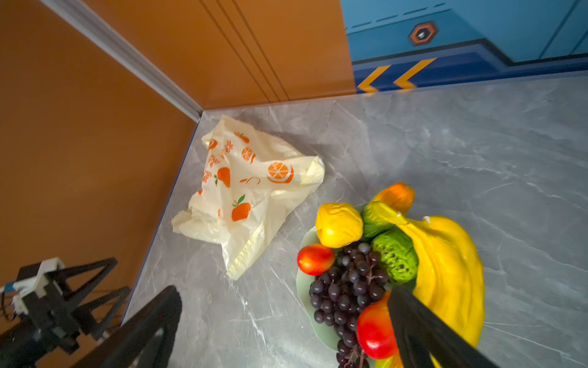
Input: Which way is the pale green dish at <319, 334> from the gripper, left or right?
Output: Right, as far as I can tell.
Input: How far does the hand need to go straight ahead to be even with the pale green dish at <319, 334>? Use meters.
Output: Close to 0.128 meters.
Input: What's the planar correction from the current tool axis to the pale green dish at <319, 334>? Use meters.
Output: Move the gripper 0.055 meters right and 0.270 meters down.
